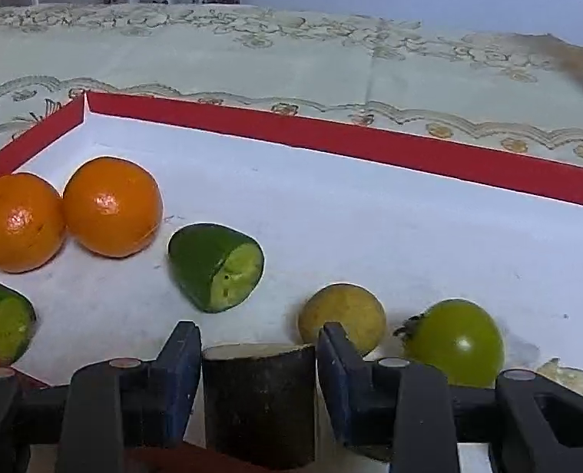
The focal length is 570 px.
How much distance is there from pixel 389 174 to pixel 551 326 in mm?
115

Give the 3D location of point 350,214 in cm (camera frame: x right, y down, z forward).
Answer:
(2.9, -1.1, 28.4)

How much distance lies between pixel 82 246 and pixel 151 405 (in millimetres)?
181

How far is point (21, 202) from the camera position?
8.74 inches

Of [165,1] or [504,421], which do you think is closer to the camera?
[504,421]

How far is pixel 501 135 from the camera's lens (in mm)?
372

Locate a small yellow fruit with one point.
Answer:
(342, 315)

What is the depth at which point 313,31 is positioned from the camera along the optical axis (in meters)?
0.535

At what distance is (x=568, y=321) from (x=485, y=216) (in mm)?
75

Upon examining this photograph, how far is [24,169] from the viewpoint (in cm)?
28.0

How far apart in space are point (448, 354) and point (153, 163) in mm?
204

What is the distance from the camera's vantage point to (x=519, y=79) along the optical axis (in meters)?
0.462

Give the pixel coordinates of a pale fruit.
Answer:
[582, 383]

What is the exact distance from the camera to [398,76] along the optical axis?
443 millimetres

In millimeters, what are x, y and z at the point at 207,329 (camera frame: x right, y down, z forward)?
(-33, 36, 221)

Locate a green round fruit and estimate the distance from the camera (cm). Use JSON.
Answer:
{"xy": [459, 341], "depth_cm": 18.2}

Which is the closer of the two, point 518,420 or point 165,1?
point 518,420

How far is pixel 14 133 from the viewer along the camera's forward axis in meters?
0.350

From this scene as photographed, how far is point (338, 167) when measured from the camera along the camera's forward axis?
0.299 meters

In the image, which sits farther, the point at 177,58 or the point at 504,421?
the point at 177,58
